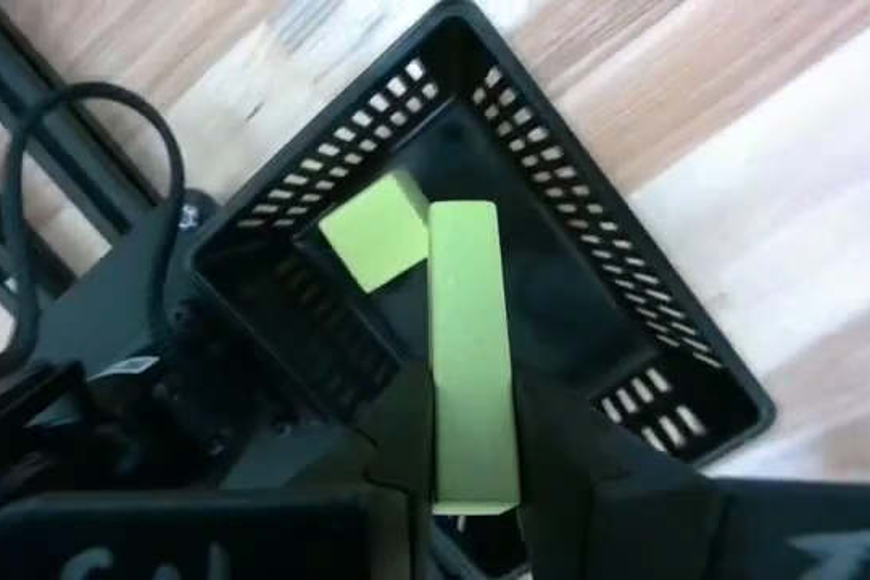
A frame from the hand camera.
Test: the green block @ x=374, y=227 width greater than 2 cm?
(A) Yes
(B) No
A

